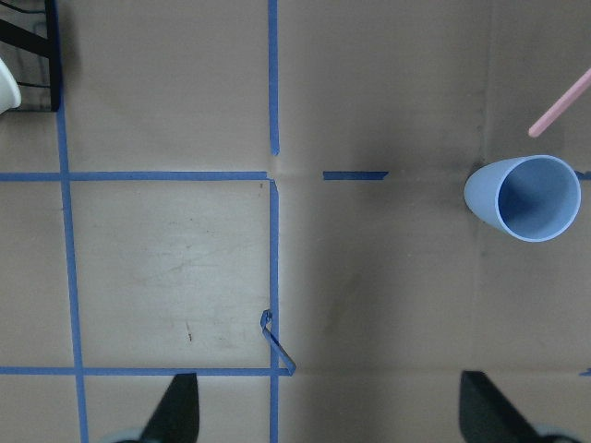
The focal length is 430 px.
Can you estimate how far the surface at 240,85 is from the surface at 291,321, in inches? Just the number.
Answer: 11.0
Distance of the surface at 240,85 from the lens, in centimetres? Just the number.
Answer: 47.3
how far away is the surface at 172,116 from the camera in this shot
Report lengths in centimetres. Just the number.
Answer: 47.9
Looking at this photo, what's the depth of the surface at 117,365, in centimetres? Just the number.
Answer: 52.3
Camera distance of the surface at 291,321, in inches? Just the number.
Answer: 20.2
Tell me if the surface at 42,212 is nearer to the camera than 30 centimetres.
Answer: no
